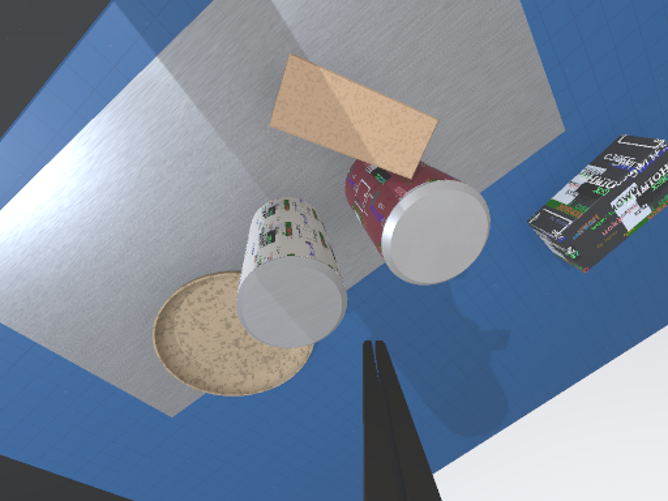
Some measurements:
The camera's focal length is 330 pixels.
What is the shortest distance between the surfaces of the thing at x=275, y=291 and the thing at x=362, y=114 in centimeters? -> 5.9
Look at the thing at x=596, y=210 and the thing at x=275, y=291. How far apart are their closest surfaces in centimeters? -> 21.1
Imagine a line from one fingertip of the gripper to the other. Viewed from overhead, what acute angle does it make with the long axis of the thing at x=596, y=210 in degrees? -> 47
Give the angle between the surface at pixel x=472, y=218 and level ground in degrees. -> 0
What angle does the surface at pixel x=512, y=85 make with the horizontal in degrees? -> 0
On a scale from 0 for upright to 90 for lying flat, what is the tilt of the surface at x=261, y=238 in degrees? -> 0
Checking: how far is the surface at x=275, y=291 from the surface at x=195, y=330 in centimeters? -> 18.5
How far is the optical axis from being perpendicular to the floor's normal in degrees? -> 62
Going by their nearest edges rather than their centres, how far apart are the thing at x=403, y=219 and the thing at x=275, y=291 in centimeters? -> 2.7
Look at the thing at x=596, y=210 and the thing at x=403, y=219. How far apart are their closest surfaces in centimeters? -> 13.2
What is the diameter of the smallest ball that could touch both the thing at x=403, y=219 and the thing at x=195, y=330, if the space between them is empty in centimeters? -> 9.2
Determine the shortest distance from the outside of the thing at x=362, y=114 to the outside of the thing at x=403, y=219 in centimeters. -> 0.6
